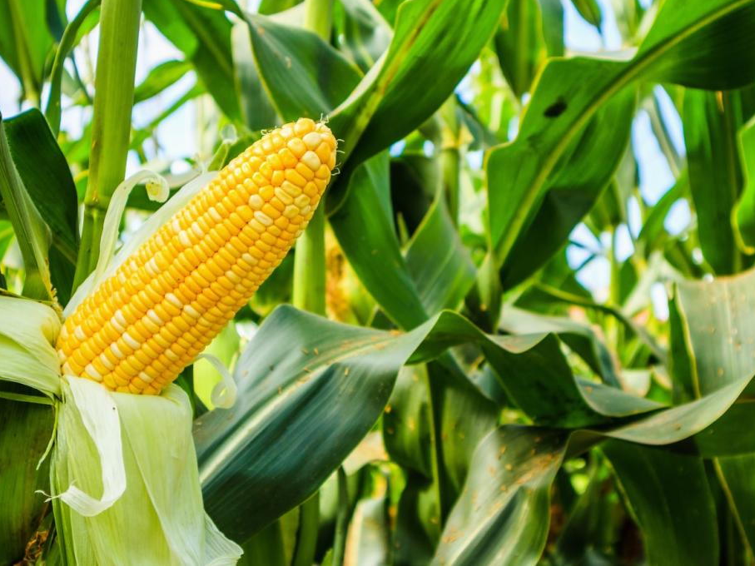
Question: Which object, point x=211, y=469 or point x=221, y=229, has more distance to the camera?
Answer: point x=211, y=469

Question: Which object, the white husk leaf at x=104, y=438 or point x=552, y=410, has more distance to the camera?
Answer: point x=552, y=410

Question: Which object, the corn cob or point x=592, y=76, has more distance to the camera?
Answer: point x=592, y=76

